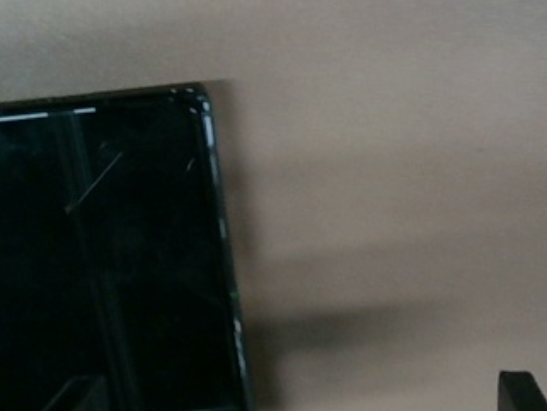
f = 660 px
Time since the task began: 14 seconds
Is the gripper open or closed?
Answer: The gripper looks open, with its dark fingertips set well apart.
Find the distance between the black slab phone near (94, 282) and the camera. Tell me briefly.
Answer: Maybe 17.5 centimetres.
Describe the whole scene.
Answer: A flat, dark object with a glossy face and a rounded corner lies on a plain beige-brown surface, partly cut off by the left side of the view. Soft shadows fall across the surface, and a dark gripper tip shows in the bottom right corner.
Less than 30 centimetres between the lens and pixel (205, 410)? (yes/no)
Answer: yes
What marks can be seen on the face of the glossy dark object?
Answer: It has thin, pale scratch-like lines and faint streaks on it.
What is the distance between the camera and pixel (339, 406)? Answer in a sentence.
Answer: It's about 20.3 centimetres away.
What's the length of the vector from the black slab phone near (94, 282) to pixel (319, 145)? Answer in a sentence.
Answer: They're about 6.7 centimetres apart.
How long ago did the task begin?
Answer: The task began 14 seconds ago.
